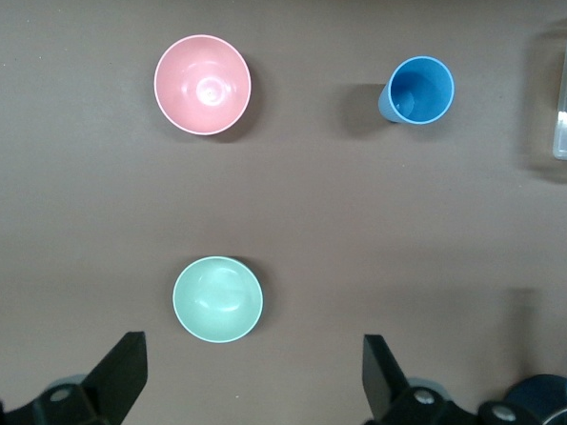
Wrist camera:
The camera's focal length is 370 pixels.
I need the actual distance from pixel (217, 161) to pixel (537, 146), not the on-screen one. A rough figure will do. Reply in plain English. ~50 cm
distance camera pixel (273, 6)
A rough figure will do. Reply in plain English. Approximately 55 cm.
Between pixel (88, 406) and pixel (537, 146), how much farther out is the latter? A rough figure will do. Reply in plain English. 46 cm.
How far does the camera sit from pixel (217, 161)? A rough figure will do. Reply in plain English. 58 cm, roughly.
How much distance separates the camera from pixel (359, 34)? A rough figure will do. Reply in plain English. The camera is 55 cm from pixel (359, 34).
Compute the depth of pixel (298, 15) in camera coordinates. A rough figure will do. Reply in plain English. The camera is 55 cm from pixel (298, 15).
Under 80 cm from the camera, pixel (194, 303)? yes
